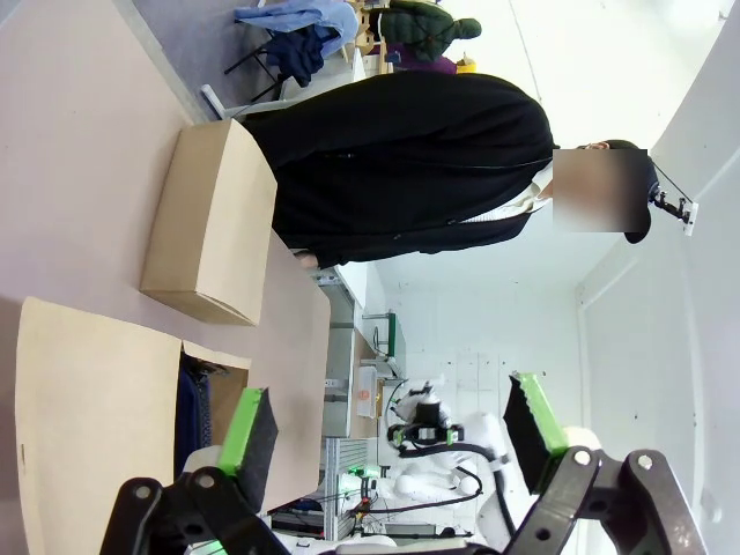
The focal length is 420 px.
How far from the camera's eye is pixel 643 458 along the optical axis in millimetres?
84

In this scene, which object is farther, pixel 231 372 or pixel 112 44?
pixel 231 372

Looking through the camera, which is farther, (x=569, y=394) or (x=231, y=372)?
(x=569, y=394)

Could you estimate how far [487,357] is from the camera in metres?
3.68

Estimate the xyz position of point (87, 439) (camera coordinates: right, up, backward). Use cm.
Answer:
(-22.8, -12.6, -26.8)

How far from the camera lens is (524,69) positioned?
229.4cm

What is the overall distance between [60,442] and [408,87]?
748mm

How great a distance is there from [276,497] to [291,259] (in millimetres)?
553

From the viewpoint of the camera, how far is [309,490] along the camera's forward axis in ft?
3.45

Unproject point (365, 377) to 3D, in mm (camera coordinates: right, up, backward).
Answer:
(-22, -536, -2355)

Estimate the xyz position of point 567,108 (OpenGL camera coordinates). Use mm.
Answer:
(1318, 1172, -2421)

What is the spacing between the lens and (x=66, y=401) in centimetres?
25.4

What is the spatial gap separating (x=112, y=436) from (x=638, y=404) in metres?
3.01

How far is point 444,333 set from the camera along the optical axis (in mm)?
3872

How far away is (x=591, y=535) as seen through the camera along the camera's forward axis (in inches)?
110.60

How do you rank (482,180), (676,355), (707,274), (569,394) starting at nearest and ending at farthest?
(482,180), (707,274), (676,355), (569,394)

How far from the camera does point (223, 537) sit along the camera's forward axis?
7.7cm

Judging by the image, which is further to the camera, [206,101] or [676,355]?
[676,355]

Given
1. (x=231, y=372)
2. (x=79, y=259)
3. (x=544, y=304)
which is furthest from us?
(x=544, y=304)

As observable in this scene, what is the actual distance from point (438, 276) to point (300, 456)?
3238mm

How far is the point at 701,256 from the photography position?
1.82 m

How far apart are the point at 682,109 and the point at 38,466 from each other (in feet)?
9.88

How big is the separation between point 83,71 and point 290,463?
0.90m
